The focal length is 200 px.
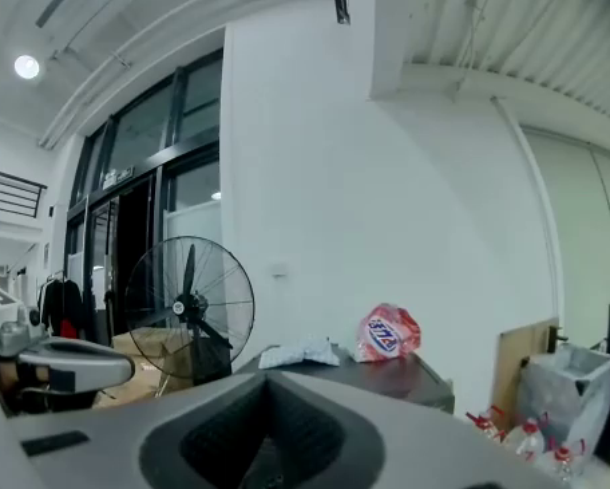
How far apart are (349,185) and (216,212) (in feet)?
3.914

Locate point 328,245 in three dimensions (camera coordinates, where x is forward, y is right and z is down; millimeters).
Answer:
(1219, 140, 7)

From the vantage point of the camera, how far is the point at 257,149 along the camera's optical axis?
1.416 m

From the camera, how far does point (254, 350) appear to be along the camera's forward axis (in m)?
1.145

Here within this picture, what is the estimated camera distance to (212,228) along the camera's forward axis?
1723 millimetres

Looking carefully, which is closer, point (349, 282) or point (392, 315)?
point (392, 315)

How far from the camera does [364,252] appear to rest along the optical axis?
3.889 feet

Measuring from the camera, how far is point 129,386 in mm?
857

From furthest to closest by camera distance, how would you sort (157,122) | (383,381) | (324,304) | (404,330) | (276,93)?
(157,122) > (276,93) > (324,304) > (404,330) > (383,381)

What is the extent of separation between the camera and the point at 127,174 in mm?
1956

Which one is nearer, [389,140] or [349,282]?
[349,282]

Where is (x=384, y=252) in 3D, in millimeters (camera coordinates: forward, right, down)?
(1171, 461, 40)

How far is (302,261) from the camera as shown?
4.000ft

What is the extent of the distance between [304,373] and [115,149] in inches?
169.24

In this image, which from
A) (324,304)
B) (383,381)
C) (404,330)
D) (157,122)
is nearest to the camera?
(383,381)

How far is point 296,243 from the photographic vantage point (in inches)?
49.09

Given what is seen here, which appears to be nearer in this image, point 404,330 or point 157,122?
point 404,330

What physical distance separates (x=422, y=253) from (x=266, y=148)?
122.9cm

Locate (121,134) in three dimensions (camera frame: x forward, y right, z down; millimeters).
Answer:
(2522, -3120, -2125)

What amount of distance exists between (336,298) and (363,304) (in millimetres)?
157

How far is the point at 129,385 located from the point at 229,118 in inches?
88.66

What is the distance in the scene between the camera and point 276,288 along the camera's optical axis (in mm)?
1209

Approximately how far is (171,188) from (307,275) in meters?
1.900
